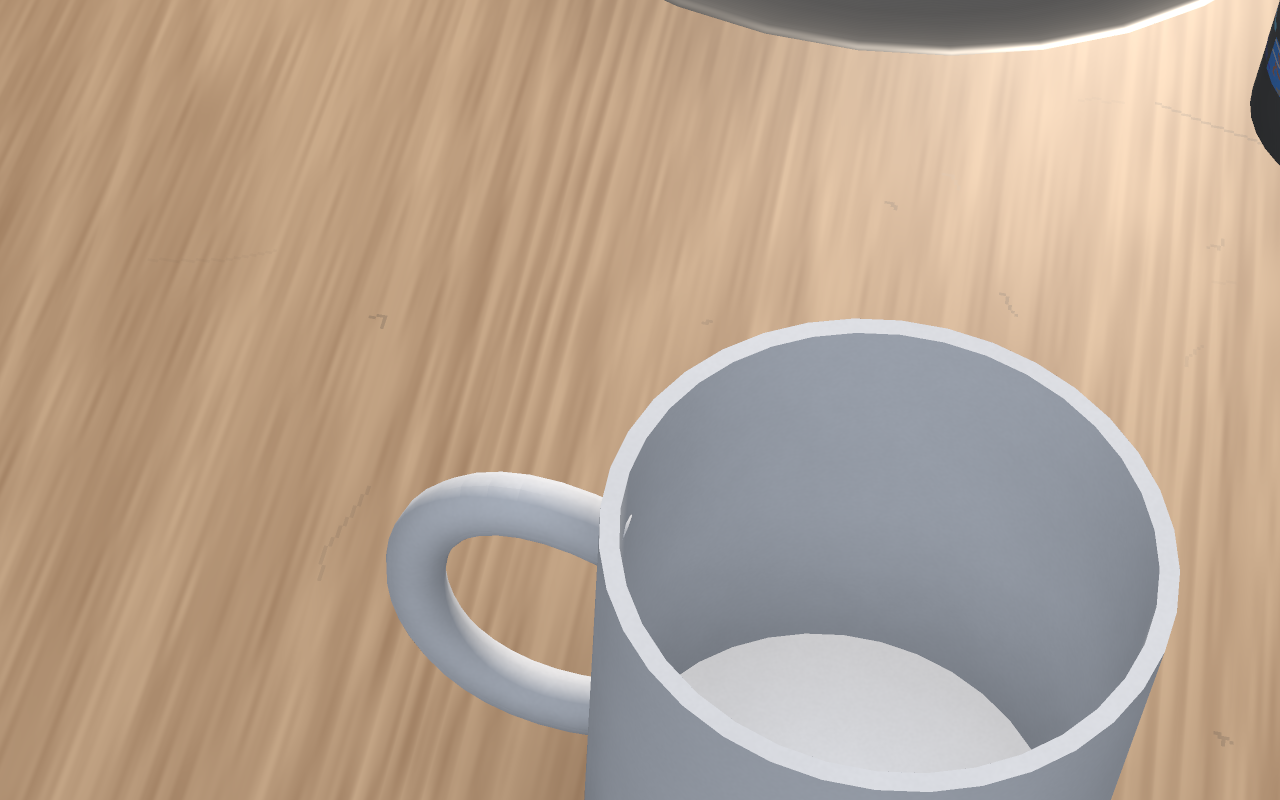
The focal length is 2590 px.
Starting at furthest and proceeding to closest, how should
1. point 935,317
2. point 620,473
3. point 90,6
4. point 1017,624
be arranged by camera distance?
1. point 90,6
2. point 935,317
3. point 1017,624
4. point 620,473

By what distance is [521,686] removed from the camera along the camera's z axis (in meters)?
0.438

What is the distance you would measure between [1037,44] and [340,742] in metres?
0.214

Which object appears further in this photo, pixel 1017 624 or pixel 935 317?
pixel 935 317

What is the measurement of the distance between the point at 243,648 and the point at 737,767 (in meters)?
0.137

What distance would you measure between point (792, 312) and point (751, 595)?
8.7 centimetres

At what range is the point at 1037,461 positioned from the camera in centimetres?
41.6

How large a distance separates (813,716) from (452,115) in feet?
0.553

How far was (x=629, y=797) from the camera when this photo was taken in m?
0.398

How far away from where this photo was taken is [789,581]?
46.0cm

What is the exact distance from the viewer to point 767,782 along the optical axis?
36.2cm

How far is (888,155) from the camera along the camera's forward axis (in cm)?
55.8

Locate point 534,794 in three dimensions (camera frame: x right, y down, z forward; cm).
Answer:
(-1.9, 6.9, 45.5)

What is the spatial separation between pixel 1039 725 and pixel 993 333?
4.00 inches

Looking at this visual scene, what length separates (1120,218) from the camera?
1.801ft

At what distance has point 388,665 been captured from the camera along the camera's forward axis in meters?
0.470

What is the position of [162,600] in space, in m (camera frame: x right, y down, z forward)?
(-0.088, 0.037, 0.477)

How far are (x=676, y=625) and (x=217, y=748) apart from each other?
0.084 metres

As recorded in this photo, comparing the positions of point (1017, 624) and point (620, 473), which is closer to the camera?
point (620, 473)

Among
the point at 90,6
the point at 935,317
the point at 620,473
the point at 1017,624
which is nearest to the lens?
the point at 620,473

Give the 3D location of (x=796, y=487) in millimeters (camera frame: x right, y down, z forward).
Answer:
(26, 15, 438)

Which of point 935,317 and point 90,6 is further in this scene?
point 90,6

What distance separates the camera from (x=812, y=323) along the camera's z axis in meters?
0.409
